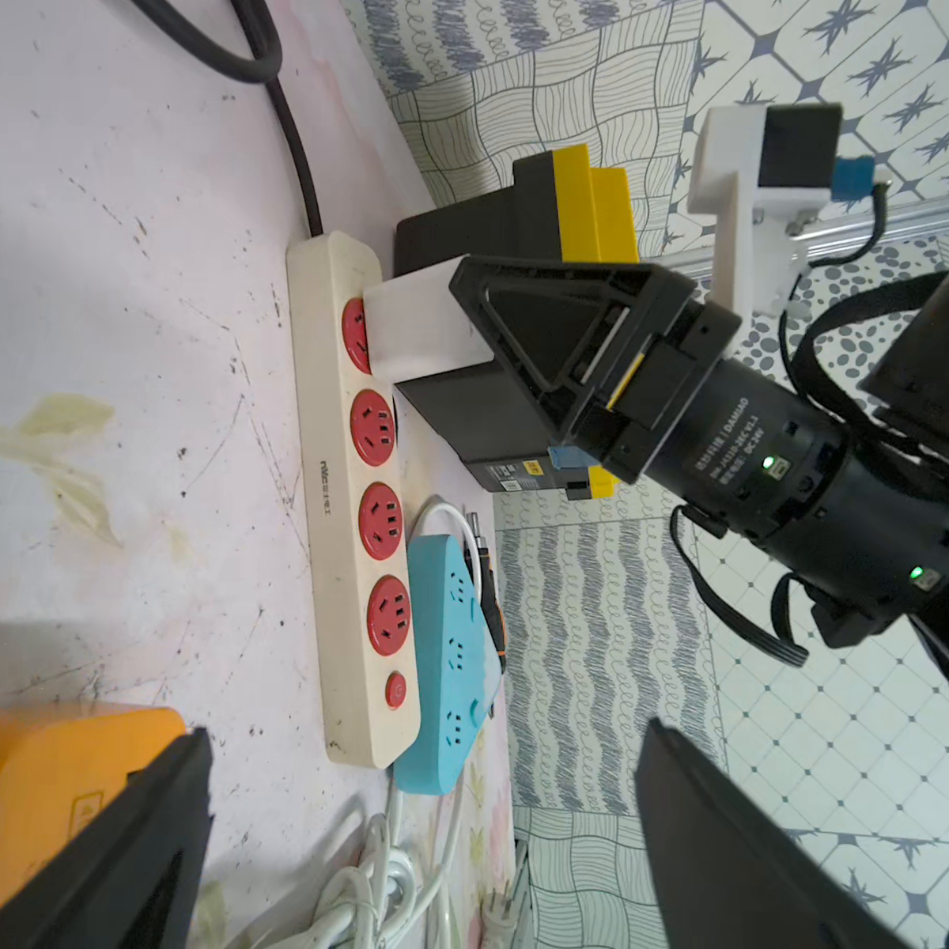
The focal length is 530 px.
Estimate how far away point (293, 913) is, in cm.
22.7
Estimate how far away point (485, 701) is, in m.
0.389
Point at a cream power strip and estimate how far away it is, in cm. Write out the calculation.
Location: (345, 510)
Opposite edges: (305, 504), (403, 497)
Size in the image = √((403 - 305)² + (504 - 497)²) = 98 px
True size ≈ 5.2 cm
Depth = focal length · true size / size in the image = 530 · 5.2 / 98 = 28.1 cm
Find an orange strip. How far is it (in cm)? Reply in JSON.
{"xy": [9, 788], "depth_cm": 9.9}
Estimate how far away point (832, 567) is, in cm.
19.8
